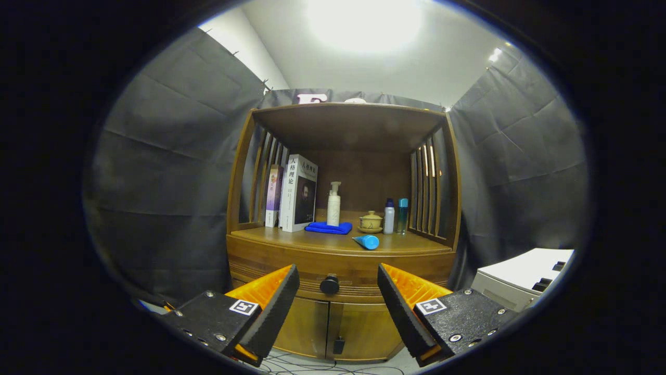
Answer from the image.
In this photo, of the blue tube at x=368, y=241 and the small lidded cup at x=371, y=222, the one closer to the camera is the blue tube.
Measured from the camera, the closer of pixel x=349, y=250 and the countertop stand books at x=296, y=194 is pixel x=349, y=250.
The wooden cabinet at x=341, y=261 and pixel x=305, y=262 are seven centimetres apart.
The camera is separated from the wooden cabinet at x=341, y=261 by thirty-one centimetres.
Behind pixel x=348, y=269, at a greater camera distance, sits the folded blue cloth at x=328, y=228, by twenty-two centimetres.
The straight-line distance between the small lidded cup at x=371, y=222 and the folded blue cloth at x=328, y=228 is fourteen centimetres.
